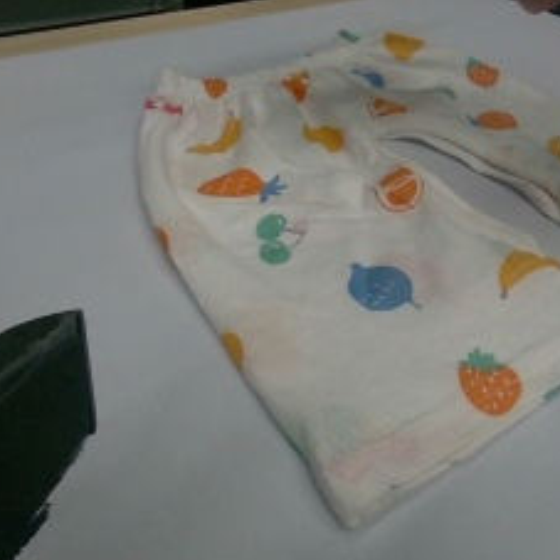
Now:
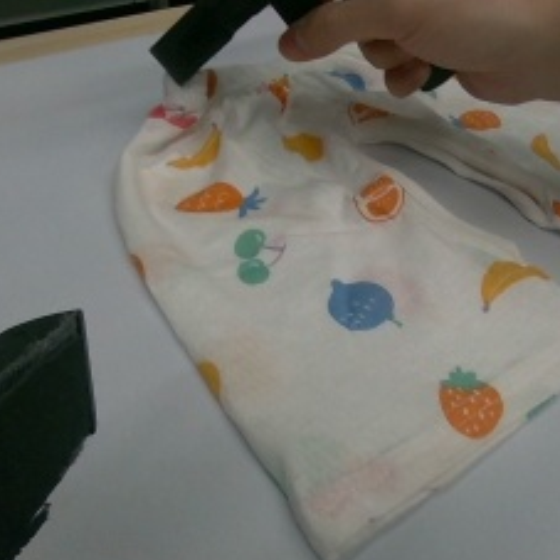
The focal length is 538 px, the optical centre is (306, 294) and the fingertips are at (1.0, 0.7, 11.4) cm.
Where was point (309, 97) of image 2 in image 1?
[329, 91]
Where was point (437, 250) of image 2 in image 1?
[456, 239]
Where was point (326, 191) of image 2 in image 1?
[347, 180]
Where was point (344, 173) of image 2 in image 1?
[364, 165]
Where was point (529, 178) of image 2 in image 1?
[545, 175]
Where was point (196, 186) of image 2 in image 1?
[217, 171]
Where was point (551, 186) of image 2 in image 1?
out of view
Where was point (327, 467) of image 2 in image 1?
[348, 437]
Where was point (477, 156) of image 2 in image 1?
[494, 153]
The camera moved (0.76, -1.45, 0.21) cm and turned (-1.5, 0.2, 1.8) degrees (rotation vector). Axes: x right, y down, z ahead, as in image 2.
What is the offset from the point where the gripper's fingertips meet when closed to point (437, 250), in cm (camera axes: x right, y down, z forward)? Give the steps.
Match in image 1: (456, 239)
Lens distortion: small
Corrected for the turn = (456, 239) rotated by (1.5, -0.2, -1.8) degrees = (452, 220)
Parallax in y = 220 - 250 = -30 px
Pixels from centre = 220 - 294 = -74 px
Depth = (focal length · move down - pixels from centre · move ahead) / parallax = (538 · (-1.45) - (-74) · 0.21) / (-30) = (-780.1 - (-15.54)) / (-30) = -764.56 / (-30) = 25.5 cm
Right of the camera = (x - centre x) · depth / focal length = (437 - 306) · 25.5 / 538 = 6.2 cm
Down from the camera = (y - centre y) · depth / focal length = (250 - 294) · 25.5 / 538 = -2.1 cm
Offset = (right, down, depth) - fingertips = (6.2, -2.1, 25.5) - (1.0, 0.7, 11.4) = (5.2, -2.8, 14.1) cm
Between the fingers? no
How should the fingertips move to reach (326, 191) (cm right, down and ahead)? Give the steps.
Match in image 1: (347, 180)
Lens distortion: small
Corrected for the turn = (347, 180) rotated by (1.5, -0.2, -1.8) degrees = (342, 164)
Parallax in y = 164 - 191 = -27 px
Pixels from centre = 164 - 294 = -130 px
Depth = (focal length · move down - pixels from centre · move ahead) / parallax = (538 · (-1.45) - (-130) · 0.21) / (-27) = (-780.1 - (-27.3)) / (-27) = -752.8 / (-27) = 27.9 cm
Right of the camera = (x - centre x) · depth / focal length = (326 - 306) · 27.9 / 538 = 1.0 cm
Down from the camera = (y - centre y) · depth / focal length = (191 - 294) · 27.9 / 538 = -5.3 cm
Offset = (right, down, depth) - fingertips = (1.0, -5.3, 27.9) - (1.0, 0.7, 11.4) = (0.0, -6.0, 16.5) cm
Between the fingers? no
